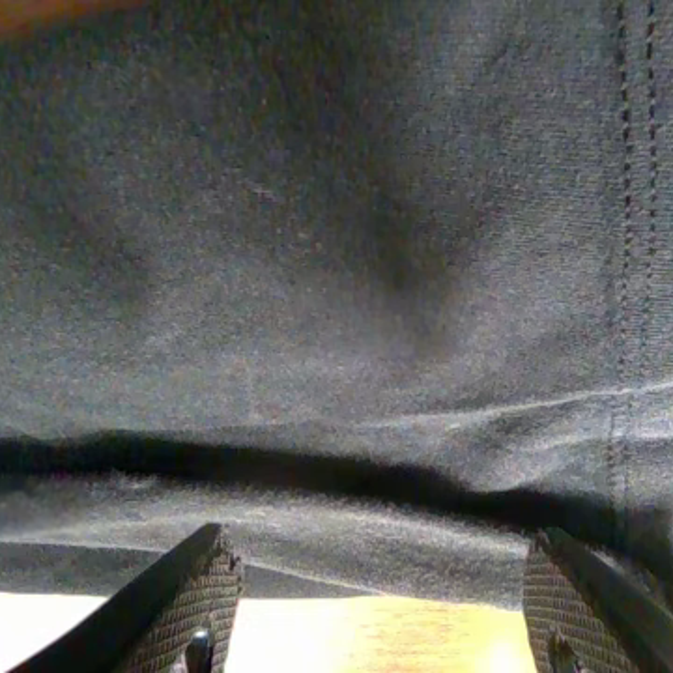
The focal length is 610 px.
> How far would the fingers have to move in a straight line to touch the dark cloth located at (x=329, y=273)? Round it. Write numbers in words.
five centimetres
